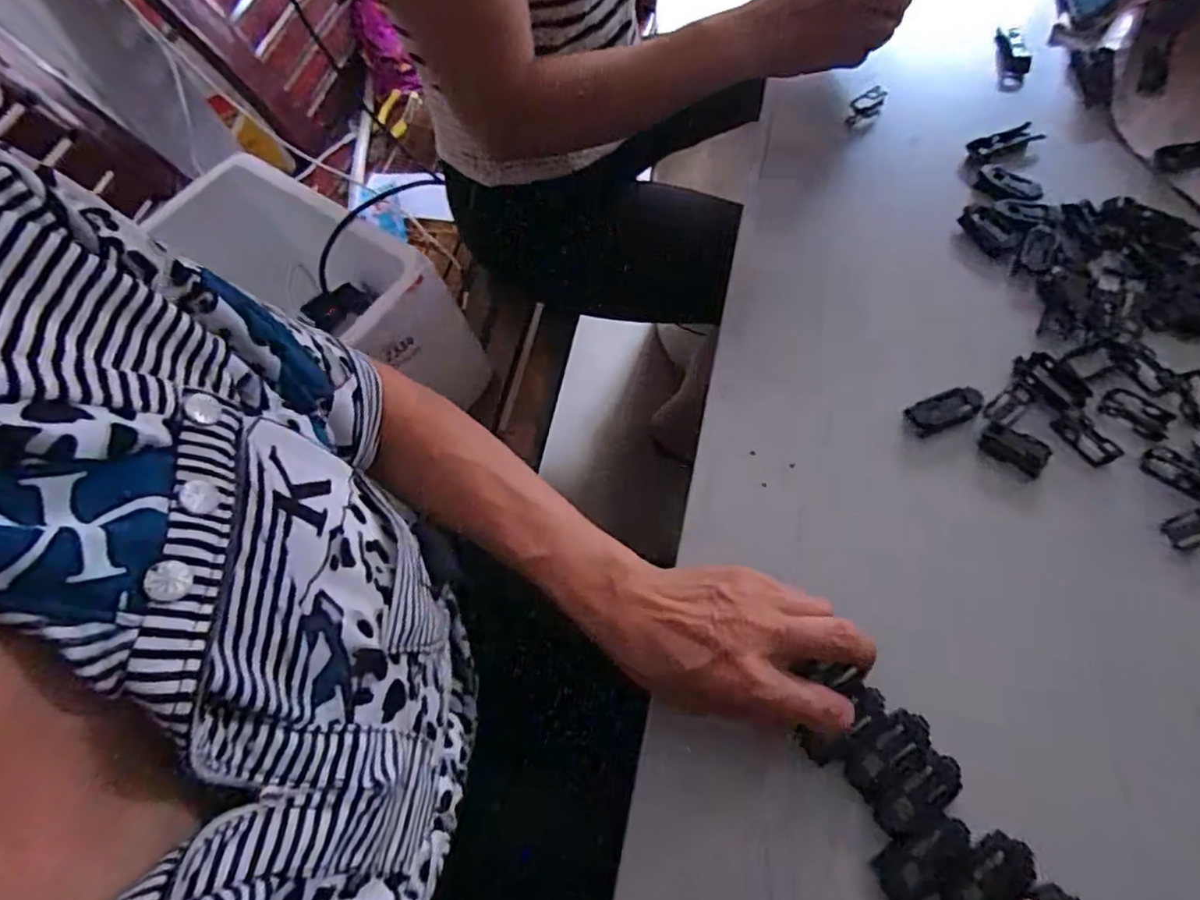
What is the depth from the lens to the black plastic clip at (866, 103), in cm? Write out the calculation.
Edges: (844, 119), (887, 93)
Actual size across the line of sight ≈ 4.5 cm
Size in pixels = √((887 − 844)² + (119 − 93)²) = 50 px
Focal length ≈ 620 px
Distance = focal length × actual size / size in pixels = 620 × 4.5 / 50 = 55.8 cm
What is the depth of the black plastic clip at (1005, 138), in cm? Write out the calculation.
Edges: (968, 157), (1040, 133)
Actual size across the line of sight ≈ 6.4 cm
Size in pixels = √((1040 − 968)² + (157 − 133)²) = 76 px
Distance = focal length × actual size / size in pixels = 620 × 6.4 / 76 = 52.2 cm
